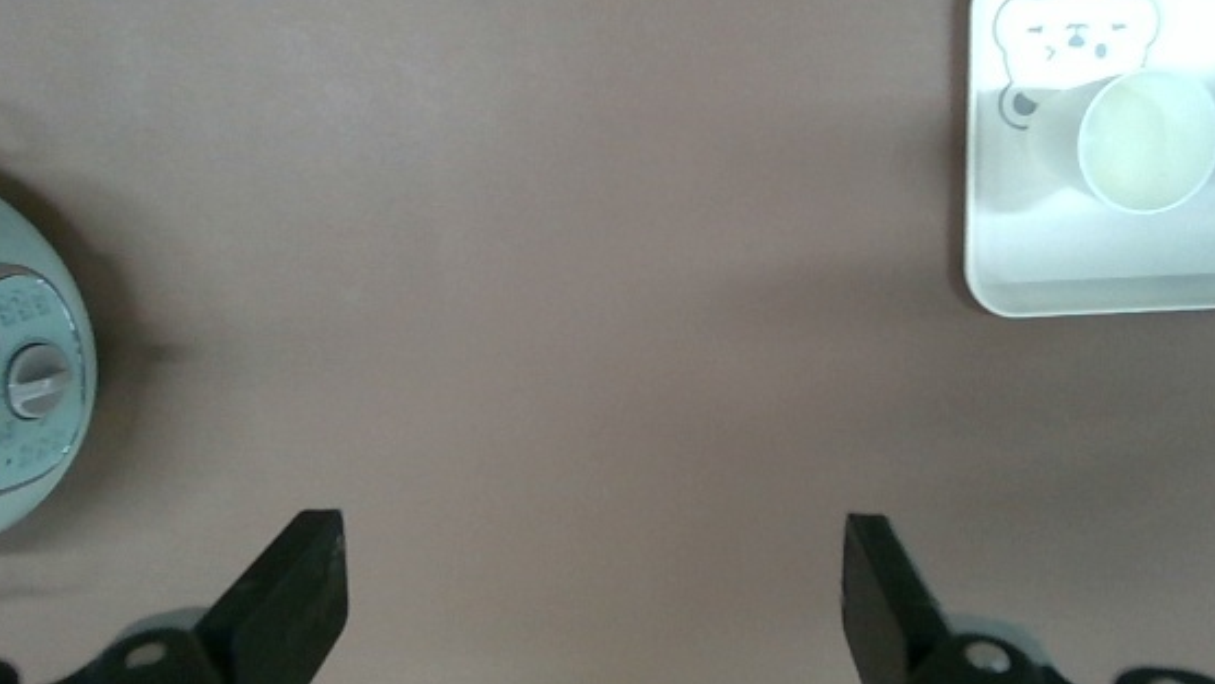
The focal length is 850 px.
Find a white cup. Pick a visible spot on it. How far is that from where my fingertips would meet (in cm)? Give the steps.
Where the fingertips would meet: pixel (594, 559), depth ≈ 16.4 cm
White cup: pixel (1133, 140), depth ≈ 45.0 cm
Forward = object depth − fingertip depth = 45.0 − 16.4 = 28.6 cm
Right of the fingertips ≈ 27.0 cm
Down from the fingertips ≈ -11.5 cm
Distance = √(forward² + right² + down²) = √(28.6² + 27.0² + (-11.5)²) = 41.0 cm
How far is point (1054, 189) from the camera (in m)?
0.527
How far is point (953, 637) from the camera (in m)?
0.115
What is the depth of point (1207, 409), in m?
0.554
